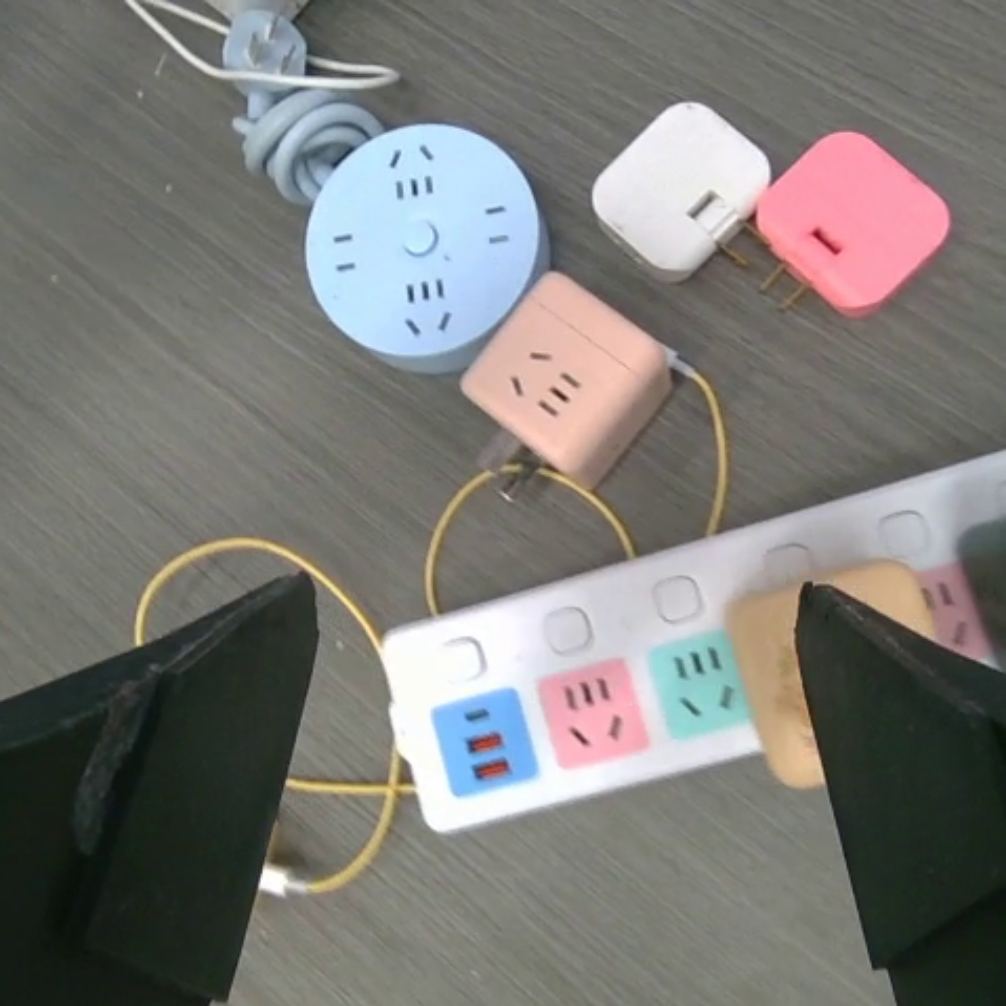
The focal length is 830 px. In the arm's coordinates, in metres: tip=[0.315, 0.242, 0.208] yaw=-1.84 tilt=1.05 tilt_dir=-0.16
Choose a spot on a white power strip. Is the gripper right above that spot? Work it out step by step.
White power strip: pixel (591, 683)
Spot straight below the gripper: (634, 624)
Gap right in the image ≈ -0.016 m
Gap up in the image ≈ -0.021 m
Image right, in the arm's axes = (cos(yaw), sin(yaw)) = (cos(-1.84), sin(-1.84)) = (-0.266, -0.964)
Image up, in the arm's axes = (-sin(yaw), cos(yaw)) = (0.964, -0.266)
Move = gap right * image right + gap up * image up = -0.016 * (-0.266, -0.964) + (-0.021) * (0.964, -0.266) = (-0.016, 0.021) m
New position = tip + move = (0.315, 0.242) + (-0.016, 0.021) = (0.299, 0.263) m
Length of the move = sqrt((-0.016)^2 + 0.021^2) = 0.026 m
Lined up (within 0.02 m)? 0.026 >= 0.02, so no
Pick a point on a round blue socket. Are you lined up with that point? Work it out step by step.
Round blue socket: pixel (427, 232)
Spot straight below the gripper: (634, 624)
Gap right in the image ≈ -0.084 m
Gap up in the image ≈ 0.158 m
Image right, in the arm's axes = (cos(yaw), sin(yaw)) = (cos(-1.84), sin(-1.84)) = (-0.266, -0.964)
Image up, in the arm's axes = (-sin(yaw), cos(yaw)) = (0.964, -0.266)
Move = gap right * image right + gap up * image up = -0.084 * (-0.266, -0.964) + 0.158 * (0.964, -0.266) = (0.175, 0.039) m
New position = tip + move = (0.315, 0.242) + (0.175, 0.039) = (0.490, 0.281) m
Length of the move = sqrt(0.175^2 + 0.039^2) = 0.179 m
Lined up (within 0.02 m)? 0.179 >= 0.02, so no
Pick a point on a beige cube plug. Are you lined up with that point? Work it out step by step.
Beige cube plug: pixel (572, 376)
Spot straight below the gripper: (634, 624)
Gap right in the image ≈ -0.020 m
Gap up in the image ≈ 0.086 m
Image right, in the arm's axes = (cos(yaw), sin(yaw)) = (cos(-1.84), sin(-1.84)) = (-0.266, -0.964)
Image up, in the arm's axes = (-sin(yaw), cos(yaw)) = (0.964, -0.266)
Move = gap right * image right + gap up * image up = -0.020 * (-0.266, -0.964) + 0.086 * (0.964, -0.266) = (0.088, -0.004) m
New position = tip + move = (0.315, 0.242) + (0.088, -0.004) = (0.403, 0.238) m
Length of the move = sqrt(0.088^2 + (-0.004)^2) = 0.088 m
Lined up (within 0.02 m)? 0.088 >= 0.02, so no
